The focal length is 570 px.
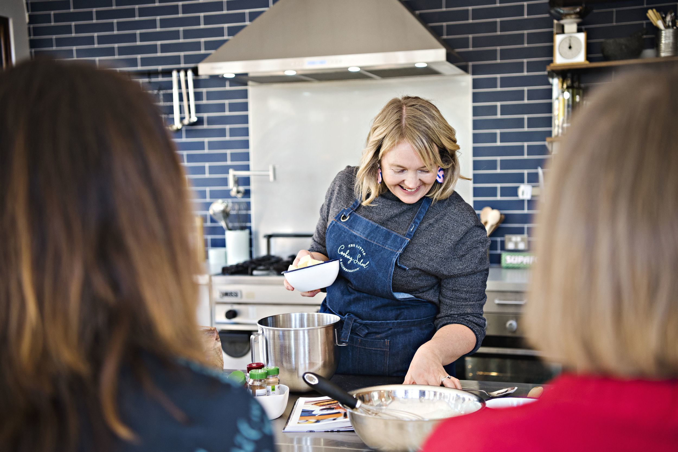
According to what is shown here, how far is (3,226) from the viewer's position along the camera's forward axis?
0.54m

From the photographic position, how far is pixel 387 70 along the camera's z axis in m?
3.22

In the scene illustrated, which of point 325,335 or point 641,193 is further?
point 325,335

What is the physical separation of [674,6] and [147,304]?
11.4 feet

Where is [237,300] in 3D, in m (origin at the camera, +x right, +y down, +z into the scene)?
(-0.57, 0.42, 3.21)

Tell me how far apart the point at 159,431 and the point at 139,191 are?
0.24 metres

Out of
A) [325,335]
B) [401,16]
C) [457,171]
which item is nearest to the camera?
[325,335]

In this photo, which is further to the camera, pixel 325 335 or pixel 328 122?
pixel 328 122

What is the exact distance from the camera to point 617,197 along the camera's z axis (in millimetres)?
564

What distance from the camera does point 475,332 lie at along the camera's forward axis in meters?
1.71

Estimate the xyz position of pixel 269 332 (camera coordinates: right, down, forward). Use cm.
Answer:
(-17, 27, 143)

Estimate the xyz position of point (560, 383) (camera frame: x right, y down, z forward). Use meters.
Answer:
(0.24, 0.17, 0.62)

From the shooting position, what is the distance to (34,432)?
54cm

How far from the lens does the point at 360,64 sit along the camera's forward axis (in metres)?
2.89

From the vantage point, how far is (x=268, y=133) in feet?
12.3

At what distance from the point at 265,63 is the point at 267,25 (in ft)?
0.78

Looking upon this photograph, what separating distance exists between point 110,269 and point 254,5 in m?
3.46

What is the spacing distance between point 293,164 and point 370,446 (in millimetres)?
2796

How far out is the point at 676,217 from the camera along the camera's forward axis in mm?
543

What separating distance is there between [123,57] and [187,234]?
3708mm

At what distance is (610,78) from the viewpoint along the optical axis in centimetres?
319

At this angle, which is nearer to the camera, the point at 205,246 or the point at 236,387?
the point at 236,387

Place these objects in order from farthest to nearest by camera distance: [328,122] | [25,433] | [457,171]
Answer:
[328,122] > [457,171] > [25,433]
